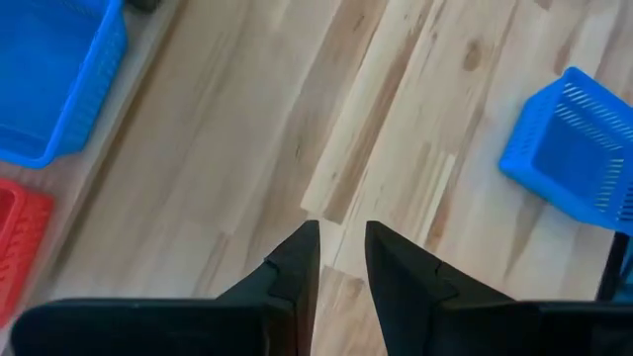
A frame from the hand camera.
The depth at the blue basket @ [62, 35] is 23 cm.
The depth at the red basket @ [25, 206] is 17 cm.
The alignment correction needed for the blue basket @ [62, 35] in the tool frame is 19 cm left and 8 cm up.
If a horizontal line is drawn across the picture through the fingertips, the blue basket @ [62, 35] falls above it.
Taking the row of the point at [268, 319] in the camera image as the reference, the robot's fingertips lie above it.
